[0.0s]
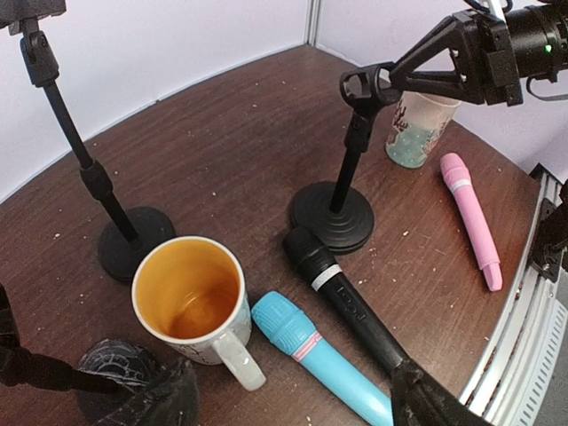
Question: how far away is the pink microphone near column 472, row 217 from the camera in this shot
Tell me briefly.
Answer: Approximately 38.7 centimetres.

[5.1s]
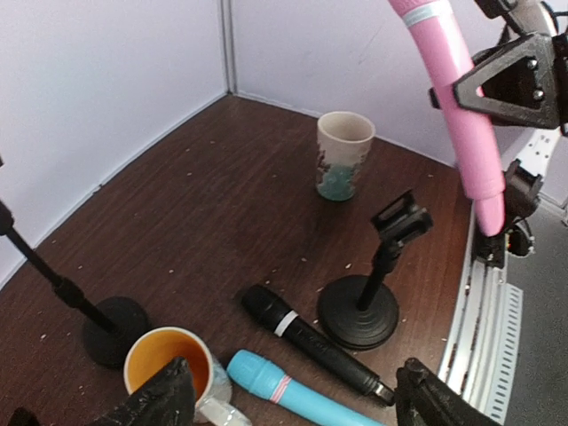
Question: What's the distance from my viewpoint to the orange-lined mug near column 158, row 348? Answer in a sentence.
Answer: The camera is 27.0 centimetres from the orange-lined mug near column 158, row 348.

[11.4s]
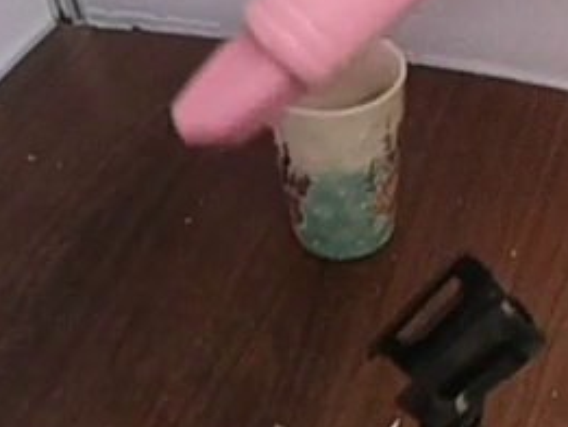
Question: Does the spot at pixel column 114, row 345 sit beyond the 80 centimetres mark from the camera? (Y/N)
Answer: N

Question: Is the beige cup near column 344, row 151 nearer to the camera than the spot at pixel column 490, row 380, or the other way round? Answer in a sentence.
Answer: It's the spot at pixel column 490, row 380.

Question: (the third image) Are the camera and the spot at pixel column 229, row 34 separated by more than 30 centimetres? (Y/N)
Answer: Y

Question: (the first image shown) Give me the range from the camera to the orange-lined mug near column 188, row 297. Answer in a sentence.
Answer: It's about 30.1 centimetres away.

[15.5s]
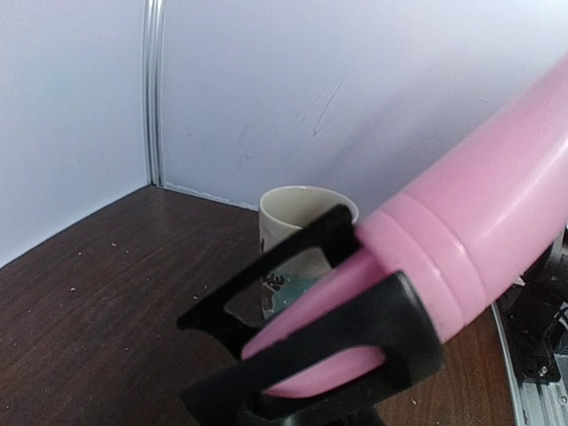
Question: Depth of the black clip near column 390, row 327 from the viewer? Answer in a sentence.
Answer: The camera is 5.1 centimetres from the black clip near column 390, row 327.

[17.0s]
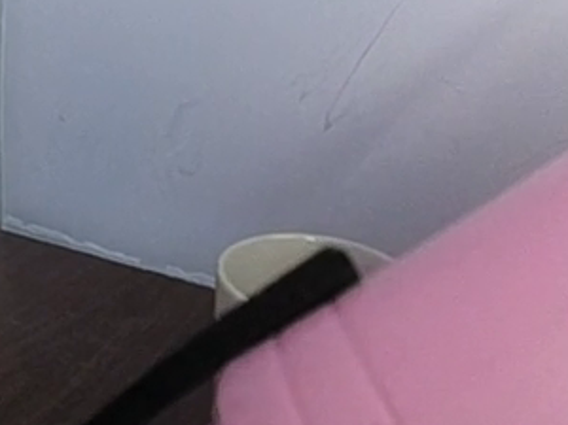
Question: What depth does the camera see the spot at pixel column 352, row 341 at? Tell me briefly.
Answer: Around 4.8 centimetres.

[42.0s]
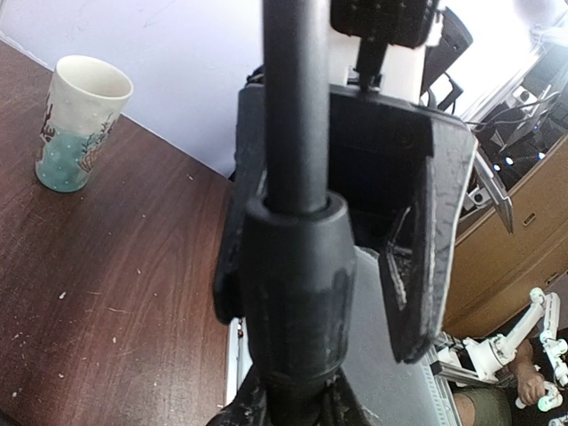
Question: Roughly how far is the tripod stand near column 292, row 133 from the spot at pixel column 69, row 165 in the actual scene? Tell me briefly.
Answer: Looks like 32.6 centimetres.

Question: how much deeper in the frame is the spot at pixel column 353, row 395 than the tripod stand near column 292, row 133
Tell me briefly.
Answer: Estimated 2.4 centimetres.

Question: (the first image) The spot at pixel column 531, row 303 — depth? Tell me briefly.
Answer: Estimated at 34.2 centimetres.

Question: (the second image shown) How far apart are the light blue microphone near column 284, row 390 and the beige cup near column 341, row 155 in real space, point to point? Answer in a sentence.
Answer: It's about 33.7 centimetres.

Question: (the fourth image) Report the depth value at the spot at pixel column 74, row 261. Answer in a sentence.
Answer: It's 36.4 centimetres away.

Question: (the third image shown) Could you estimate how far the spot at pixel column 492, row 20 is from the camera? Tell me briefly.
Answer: Somewhere near 68.4 centimetres.

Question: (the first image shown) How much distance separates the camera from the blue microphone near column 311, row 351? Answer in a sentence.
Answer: It's 26.6 centimetres away.

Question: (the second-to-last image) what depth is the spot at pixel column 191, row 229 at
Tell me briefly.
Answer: Roughly 62.4 centimetres from the viewpoint.

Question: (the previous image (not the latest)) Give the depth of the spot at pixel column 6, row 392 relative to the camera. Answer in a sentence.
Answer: It's roughly 37.6 centimetres from the lens.

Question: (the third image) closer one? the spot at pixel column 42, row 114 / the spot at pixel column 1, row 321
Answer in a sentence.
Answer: The spot at pixel column 1, row 321 is closer to the camera.

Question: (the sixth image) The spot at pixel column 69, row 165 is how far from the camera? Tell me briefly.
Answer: Close to 25.9 centimetres.

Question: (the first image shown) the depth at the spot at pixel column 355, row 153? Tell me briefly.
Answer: About 29.3 centimetres.

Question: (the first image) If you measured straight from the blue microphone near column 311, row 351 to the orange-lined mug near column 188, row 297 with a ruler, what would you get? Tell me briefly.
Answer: Estimated: 14.0 centimetres.

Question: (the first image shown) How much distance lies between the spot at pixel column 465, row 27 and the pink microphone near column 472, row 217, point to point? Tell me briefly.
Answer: Estimated: 30.3 centimetres.

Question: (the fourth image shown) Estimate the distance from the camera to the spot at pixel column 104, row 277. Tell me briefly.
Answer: About 34.5 centimetres from the camera.

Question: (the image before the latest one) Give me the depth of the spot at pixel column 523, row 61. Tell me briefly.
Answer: Maybe 49.0 centimetres.

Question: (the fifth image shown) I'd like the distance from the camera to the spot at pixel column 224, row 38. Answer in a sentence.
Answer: It's roughly 56.5 centimetres from the lens.

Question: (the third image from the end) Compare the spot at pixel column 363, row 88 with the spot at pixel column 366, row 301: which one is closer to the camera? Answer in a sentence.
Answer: The spot at pixel column 366, row 301 sits closer.

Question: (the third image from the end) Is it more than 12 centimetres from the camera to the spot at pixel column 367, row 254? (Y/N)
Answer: N

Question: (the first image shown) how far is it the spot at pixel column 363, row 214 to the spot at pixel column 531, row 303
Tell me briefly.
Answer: Around 30.5 centimetres.

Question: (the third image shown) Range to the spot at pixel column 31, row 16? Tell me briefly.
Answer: 82.5 centimetres from the camera.

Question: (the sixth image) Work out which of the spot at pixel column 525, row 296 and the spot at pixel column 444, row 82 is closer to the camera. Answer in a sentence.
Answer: The spot at pixel column 444, row 82 is closest.

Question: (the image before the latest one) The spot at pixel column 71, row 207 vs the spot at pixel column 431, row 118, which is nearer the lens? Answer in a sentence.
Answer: The spot at pixel column 431, row 118 is in front.

